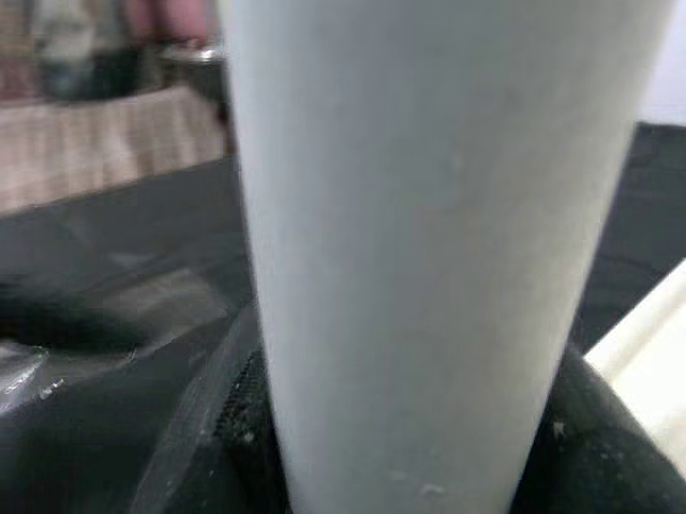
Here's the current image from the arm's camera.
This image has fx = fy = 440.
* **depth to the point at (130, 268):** 11 inches.
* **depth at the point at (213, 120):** 35 inches.
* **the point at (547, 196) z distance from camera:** 2 inches.
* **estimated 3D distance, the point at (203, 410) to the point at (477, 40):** 2 inches.
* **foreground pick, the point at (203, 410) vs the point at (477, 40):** The point at (477, 40).
